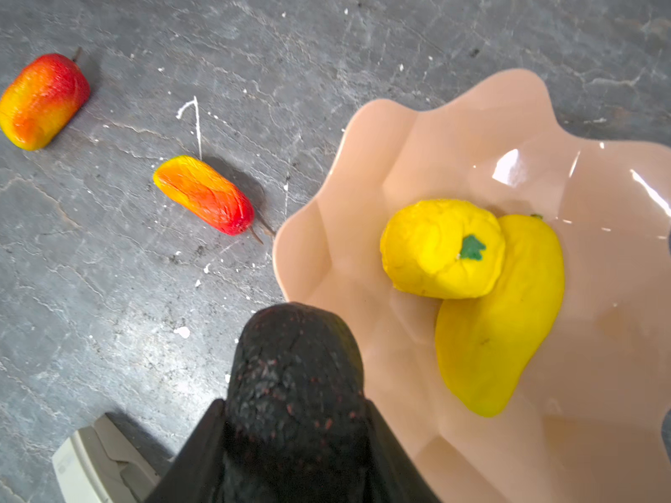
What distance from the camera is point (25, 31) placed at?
237 millimetres

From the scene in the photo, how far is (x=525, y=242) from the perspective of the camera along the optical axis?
0.180 meters

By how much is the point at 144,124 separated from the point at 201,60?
7.6cm

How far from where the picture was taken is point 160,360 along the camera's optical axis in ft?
0.698

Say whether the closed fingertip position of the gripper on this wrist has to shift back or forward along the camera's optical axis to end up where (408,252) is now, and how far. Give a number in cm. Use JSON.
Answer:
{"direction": "forward", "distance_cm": 8.5}

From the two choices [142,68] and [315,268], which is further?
[142,68]

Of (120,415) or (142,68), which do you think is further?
(142,68)

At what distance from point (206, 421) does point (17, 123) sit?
0.295 meters

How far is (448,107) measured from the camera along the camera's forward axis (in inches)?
7.45

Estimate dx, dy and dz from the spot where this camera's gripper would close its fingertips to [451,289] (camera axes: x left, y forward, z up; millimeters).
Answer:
(-81, 85, 29)

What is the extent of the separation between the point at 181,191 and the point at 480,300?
0.704 ft

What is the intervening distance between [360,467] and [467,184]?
0.195m

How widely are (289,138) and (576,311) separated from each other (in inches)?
9.63

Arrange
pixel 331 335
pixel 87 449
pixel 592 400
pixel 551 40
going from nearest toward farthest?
pixel 331 335 < pixel 87 449 < pixel 592 400 < pixel 551 40

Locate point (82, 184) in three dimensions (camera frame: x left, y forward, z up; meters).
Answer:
(0.227, 0.224, 0.057)

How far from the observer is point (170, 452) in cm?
20.6

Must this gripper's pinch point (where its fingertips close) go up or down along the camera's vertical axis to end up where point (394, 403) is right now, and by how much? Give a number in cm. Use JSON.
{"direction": "down", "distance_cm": 4.8}

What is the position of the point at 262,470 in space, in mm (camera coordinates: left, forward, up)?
(19, 69, -51)

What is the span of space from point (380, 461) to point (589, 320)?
8.55 inches

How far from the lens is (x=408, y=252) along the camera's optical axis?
18.0 cm

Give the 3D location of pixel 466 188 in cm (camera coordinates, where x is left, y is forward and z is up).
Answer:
(-9.2, 21.9, 4.3)

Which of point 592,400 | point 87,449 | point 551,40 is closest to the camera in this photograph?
point 87,449

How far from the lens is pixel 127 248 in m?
0.221

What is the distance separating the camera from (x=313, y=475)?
0.069 meters

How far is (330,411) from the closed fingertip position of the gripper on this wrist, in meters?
0.027

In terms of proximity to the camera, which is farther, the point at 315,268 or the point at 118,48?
the point at 118,48

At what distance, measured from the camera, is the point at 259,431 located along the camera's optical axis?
7.0 centimetres
